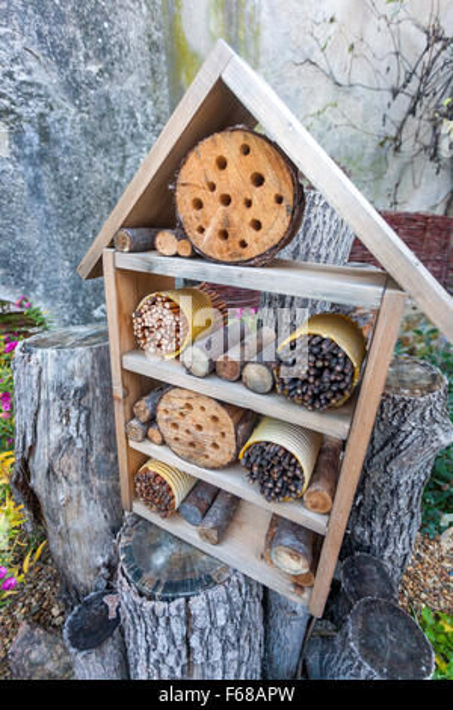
**Question:** Which is closer to where the photo was taken from, the log slice with drilled holes at (239, 198) or the round wooden stick at (323, 478)?
**Answer:** Pretty sure it's the log slice with drilled holes.

**Question:** Which one's further back, the wooden side panel at (358, 440) or the stacked firewood log at (293, 550)?
**Answer:** The more distant is the stacked firewood log.

**Question:** For the small twig bundle at (316, 375) and the tree stump at (70, 453), which is farther from the camera?
**Answer:** The tree stump.

**Question:** Compute the depth of the spot at (180, 553) in camera coordinates.
**Answer:** I'd say 592 mm.

**Question:** Would you say the spot at (58, 33) lies more than 2000 mm from where the camera is? (yes/no)
**Answer:** No

